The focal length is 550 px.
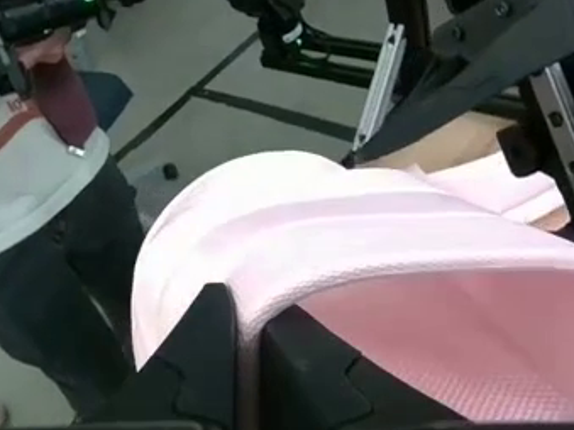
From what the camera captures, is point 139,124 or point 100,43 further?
point 100,43

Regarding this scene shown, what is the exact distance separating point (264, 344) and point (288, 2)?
31.96 inches

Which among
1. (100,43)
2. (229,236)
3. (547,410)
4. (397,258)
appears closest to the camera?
(397,258)

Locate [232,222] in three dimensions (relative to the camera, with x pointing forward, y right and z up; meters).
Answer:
(0.123, -0.013, -0.002)

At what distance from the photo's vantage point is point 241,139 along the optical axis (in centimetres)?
219.6

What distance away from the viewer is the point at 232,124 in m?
2.285

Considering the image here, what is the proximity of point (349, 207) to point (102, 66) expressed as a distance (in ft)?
10.646

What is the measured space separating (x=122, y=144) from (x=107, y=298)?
1680mm

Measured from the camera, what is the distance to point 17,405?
1610 millimetres

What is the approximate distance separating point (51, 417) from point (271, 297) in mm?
1724

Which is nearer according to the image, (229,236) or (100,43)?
(229,236)

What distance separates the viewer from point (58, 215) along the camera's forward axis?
2.478ft

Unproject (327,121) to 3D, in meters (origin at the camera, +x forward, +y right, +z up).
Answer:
(2.123, 0.142, 0.353)

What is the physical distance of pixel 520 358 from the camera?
147 millimetres

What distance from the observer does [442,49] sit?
20.8 centimetres

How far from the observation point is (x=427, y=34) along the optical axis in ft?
2.200

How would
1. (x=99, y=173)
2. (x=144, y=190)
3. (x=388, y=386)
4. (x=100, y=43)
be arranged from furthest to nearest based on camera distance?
1. (x=100, y=43)
2. (x=144, y=190)
3. (x=99, y=173)
4. (x=388, y=386)

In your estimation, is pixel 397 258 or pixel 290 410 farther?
pixel 397 258

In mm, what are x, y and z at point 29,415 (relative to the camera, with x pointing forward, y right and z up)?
(1575, -781, -612)

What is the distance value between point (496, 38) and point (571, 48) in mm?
22

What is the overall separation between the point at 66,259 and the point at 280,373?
0.790m

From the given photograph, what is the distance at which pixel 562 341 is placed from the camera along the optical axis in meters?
0.139

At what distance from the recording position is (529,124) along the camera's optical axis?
0.231 metres
